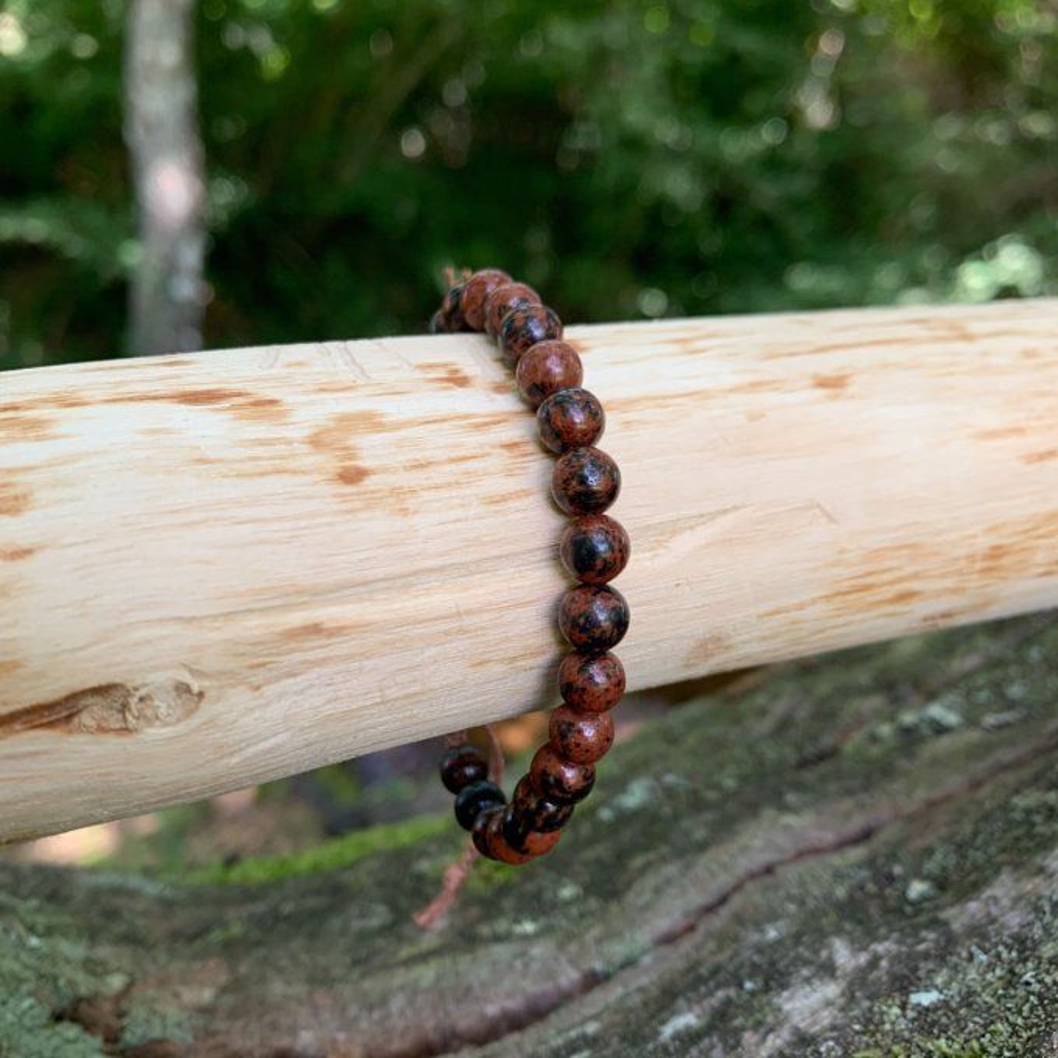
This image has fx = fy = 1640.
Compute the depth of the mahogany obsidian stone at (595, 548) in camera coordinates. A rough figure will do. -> 18 cm
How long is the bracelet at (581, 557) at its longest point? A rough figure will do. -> 7 cm
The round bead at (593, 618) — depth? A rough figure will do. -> 18 cm
